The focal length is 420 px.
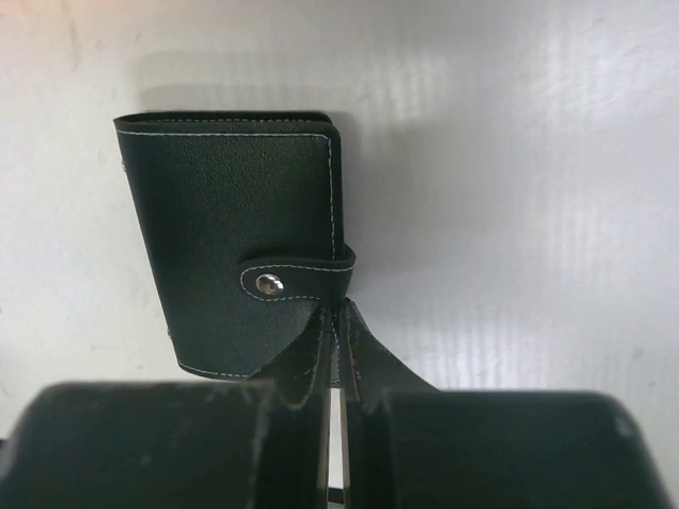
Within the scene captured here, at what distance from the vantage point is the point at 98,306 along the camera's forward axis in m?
0.198

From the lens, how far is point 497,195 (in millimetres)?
129

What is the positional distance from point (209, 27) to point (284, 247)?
7.4 centimetres

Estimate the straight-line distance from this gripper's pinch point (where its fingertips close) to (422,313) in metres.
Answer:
0.032

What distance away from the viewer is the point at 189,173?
0.133 metres

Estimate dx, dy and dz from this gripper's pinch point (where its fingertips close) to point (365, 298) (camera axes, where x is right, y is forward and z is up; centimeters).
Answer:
(1.1, 0.7, 0.3)

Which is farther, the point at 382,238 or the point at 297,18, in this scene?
the point at 382,238

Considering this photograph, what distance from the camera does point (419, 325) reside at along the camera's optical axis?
0.509 feet

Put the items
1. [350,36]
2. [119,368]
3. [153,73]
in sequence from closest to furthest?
[350,36], [153,73], [119,368]

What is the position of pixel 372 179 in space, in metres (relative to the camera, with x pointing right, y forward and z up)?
(0.011, 0.137, 0.027)

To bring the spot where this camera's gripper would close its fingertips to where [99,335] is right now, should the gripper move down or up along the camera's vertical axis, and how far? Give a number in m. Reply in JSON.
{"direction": "down", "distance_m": 0.020}

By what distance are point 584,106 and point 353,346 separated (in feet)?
0.297

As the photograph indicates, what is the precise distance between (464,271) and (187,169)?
98mm

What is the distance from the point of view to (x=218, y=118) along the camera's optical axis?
0.449 feet

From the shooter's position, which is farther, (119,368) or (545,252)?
(119,368)

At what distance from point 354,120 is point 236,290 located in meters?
0.072

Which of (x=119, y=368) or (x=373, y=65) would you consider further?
(x=119, y=368)

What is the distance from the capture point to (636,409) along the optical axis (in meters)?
0.146

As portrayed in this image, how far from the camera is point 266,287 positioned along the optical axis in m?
0.145

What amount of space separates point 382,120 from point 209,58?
0.198 ft

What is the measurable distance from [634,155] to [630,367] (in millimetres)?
73

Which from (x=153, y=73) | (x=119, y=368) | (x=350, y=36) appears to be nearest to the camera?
(x=350, y=36)

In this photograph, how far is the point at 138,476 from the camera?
29mm

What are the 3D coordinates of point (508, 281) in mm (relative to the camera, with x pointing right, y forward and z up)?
(57, 139, -7)

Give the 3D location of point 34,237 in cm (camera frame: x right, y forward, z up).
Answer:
(-14.1, 18.9, 1.1)

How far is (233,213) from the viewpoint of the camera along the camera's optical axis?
0.136 meters

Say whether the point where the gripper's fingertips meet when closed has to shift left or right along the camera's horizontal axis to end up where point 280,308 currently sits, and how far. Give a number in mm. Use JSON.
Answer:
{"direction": "left", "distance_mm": 20}
